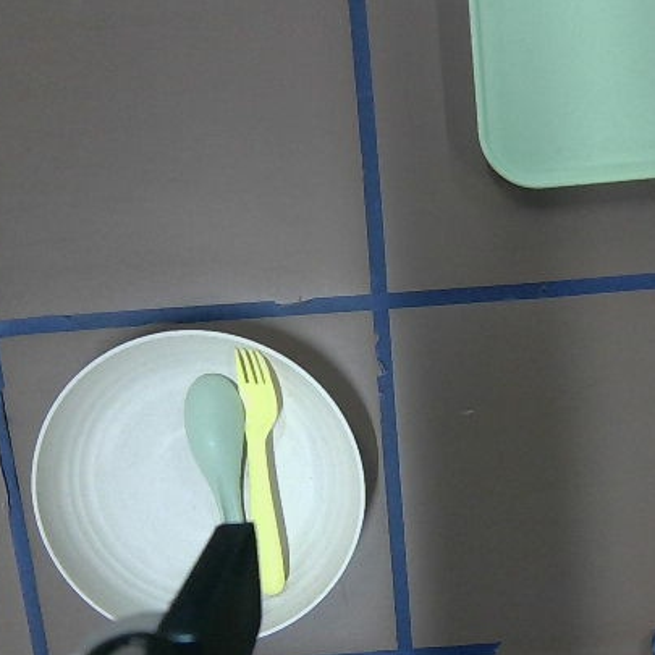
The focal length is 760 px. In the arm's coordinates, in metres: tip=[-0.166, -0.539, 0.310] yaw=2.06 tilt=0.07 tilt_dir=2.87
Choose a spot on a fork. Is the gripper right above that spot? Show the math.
Fork: at (256, 380)
Spot straight below the gripper: (434, 343)
Offset right in the image ≈ -0.107 m
Offset up in the image ≈ -0.019 m
Image right, in the arm's axes = (cos(yaw), sin(yaw)) = (cos(2.06), sin(2.06)) = (-0.470, 0.883)
Image up, in the arm's axes = (-sin(yaw), cos(yaw)) = (-0.883, -0.470)
Move = offset right · image right + offset up · image up = -0.107 · (-0.470, 0.883) + (-0.019) · (-0.883, -0.470) = (0.067, -0.086) m
Target = tip + move = (-0.166, -0.539) + (0.067, -0.086) = (-0.099, -0.625) m
Distance to move = √(0.067² + (-0.086)²) = 0.109 m
Lined up (within 0.02 m)? 0.109 ≥ 0.02, so no
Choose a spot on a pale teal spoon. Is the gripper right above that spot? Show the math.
Pale teal spoon: at (212, 397)
Spot straight below the gripper: (434, 343)
Offset right in the image ≈ -0.135 m
Offset up in the image ≈ -0.029 m
Image right, in the arm's axes = (cos(yaw), sin(yaw)) = (cos(2.06), sin(2.06)) = (-0.470, 0.883)
Image up, in the arm's axes = (-sin(yaw), cos(yaw)) = (-0.883, -0.470)
Move = offset right · image right + offset up · image up = -0.135 · (-0.470, 0.883) + (-0.029) · (-0.883, -0.470) = (0.089, -0.106) m
Target = tip + move = (-0.166, -0.539) + (0.089, -0.106) = (-0.077, -0.645) m
Distance to move = √(0.089² + (-0.106)²) = 0.138 m
Lined up (within 0.02 m)? 0.138 ≥ 0.02, so no
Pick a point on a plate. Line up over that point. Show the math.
Plate: at (126, 510)
Spot straight below the gripper: (434, 343)
Offset right in the image ≈ -0.196 m
Offset up in the image ≈ -0.102 m
Image right, in the arm's axes = (cos(yaw), sin(yaw)) = (cos(2.06), sin(2.06)) = (-0.470, 0.883)
Image up, in the arm's axes = (-sin(yaw), cos(yaw)) = (-0.883, -0.470)
Move = offset right · image right + offset up · image up = -0.196 · (-0.470, 0.883) + (-0.102) · (-0.883, -0.470) = (0.182, -0.125) m
Target = tip + move = (-0.166, -0.539) + (0.182, -0.125) = (0.016, -0.664) m
Distance to move = √(0.182² + (-0.125)²) = 0.221 m
Lined up before moving (within 0.02 m)? 0.221 ≥ 0.02, so no
